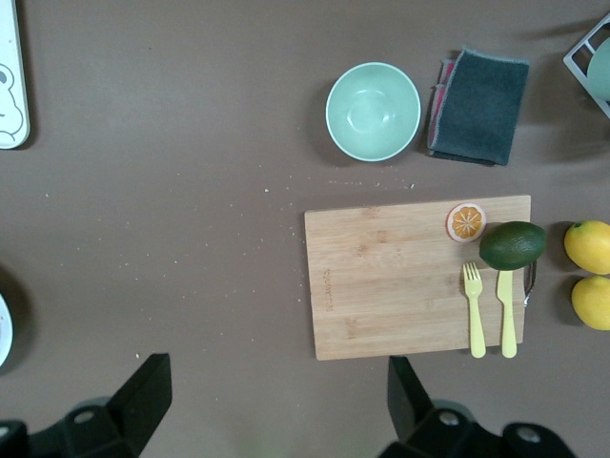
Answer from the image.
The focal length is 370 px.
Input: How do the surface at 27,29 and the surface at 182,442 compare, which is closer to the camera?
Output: the surface at 27,29
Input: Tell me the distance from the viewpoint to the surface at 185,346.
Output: 23.2 in
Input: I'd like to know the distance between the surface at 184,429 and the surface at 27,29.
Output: 25.3 in
